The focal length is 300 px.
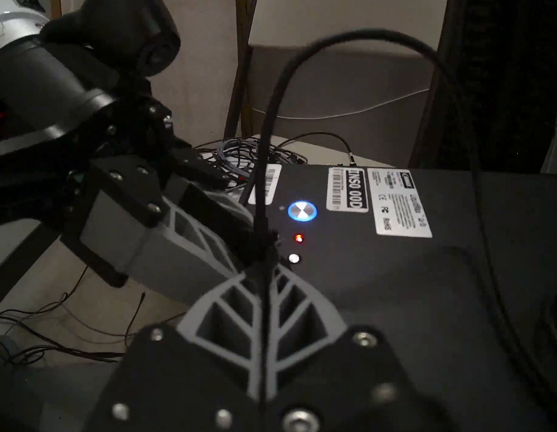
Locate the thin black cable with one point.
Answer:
[349, 40]

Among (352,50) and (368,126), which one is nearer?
(352,50)

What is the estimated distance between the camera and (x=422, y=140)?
0.50m

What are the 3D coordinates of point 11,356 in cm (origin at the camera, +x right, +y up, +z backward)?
(-70.9, -39.1, -64.4)

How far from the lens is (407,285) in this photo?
0.454ft

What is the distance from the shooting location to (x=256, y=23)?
67.5 centimetres

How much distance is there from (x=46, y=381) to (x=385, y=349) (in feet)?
3.18

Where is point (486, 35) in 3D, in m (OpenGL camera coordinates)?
(0.581, 0.486, -0.701)

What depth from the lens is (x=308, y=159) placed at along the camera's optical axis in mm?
690

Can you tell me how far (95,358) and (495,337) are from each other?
0.92 m

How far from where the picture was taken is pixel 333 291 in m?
0.14

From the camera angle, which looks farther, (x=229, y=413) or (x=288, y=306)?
(x=288, y=306)

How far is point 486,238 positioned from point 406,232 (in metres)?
0.04

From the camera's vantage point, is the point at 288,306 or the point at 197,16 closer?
the point at 288,306

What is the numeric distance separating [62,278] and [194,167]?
44.15 inches

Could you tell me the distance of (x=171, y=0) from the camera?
718 mm

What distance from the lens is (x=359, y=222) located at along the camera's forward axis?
0.17 m

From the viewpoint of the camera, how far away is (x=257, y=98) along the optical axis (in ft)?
3.25
